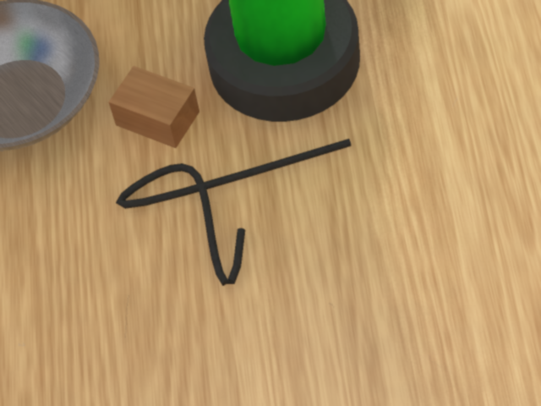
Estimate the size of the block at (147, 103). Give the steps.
Real size ≈ 5.2 cm
Endpoints: (116, 91), (193, 121)
Size in pixels = √((193 − 116)² + (121 − 91)²) = 83 px
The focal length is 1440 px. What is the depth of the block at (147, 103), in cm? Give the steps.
Depth = focal length × real size / size in pixels = 1440 × 5.2 / 83 = 90.2 cm
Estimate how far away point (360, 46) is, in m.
0.94
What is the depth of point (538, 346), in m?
0.81
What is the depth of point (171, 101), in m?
0.90
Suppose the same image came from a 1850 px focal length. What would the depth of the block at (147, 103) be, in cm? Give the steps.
Depth = focal length × real size / size in pixels = 1850 × 5.2 / 83 = 115.9 cm
